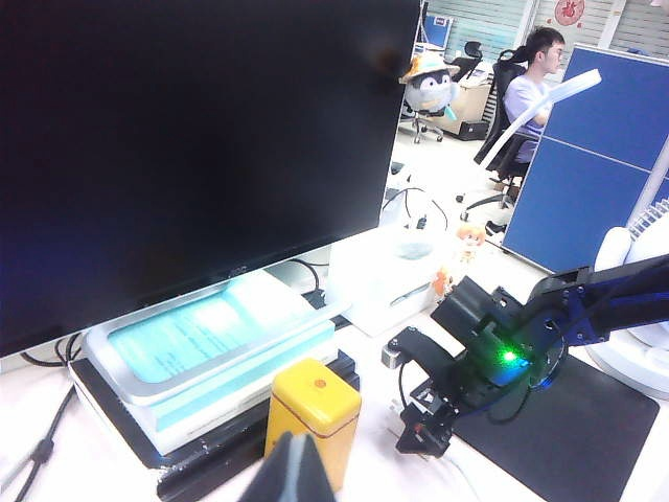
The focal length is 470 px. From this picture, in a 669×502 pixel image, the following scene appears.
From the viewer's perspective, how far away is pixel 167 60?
0.388m

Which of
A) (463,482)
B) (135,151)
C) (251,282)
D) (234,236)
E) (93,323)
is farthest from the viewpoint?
(251,282)

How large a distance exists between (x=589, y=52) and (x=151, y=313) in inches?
98.32

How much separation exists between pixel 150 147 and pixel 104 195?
0.055m

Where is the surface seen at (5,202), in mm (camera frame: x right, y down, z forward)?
(-243, -36, 343)

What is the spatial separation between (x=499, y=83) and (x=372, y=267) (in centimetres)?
261.9

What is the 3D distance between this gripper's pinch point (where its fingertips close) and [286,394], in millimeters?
396

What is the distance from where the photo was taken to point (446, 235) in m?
0.867

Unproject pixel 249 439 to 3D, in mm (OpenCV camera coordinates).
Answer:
(-106, 211, 536)

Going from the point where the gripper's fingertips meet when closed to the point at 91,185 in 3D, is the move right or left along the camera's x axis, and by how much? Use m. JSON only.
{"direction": "left", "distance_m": 0.194}

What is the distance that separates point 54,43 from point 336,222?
0.391 meters

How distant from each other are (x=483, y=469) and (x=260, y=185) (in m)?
0.435

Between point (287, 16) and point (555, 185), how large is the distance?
2.474 meters

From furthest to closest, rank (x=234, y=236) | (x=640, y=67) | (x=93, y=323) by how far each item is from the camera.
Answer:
1. (x=640, y=67)
2. (x=234, y=236)
3. (x=93, y=323)

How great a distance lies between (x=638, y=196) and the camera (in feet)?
7.594

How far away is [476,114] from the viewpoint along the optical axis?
5.493 meters

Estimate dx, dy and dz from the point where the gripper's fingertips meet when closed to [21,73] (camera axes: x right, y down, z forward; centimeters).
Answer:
(-20.5, -15.7, 22.1)

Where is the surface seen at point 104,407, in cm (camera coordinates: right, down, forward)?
(-26.3, 17.0, 52.3)

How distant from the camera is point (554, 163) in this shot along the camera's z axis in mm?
2584

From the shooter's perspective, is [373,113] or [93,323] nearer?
[93,323]

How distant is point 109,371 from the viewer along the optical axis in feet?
1.634

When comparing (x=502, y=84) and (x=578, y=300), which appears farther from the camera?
(x=502, y=84)

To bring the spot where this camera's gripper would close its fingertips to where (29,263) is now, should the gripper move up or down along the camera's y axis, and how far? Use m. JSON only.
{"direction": "up", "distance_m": 0.030}

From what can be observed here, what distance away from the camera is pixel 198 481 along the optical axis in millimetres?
484

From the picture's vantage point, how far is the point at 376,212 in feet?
2.360

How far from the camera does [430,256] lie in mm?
803

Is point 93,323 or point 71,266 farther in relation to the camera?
point 93,323
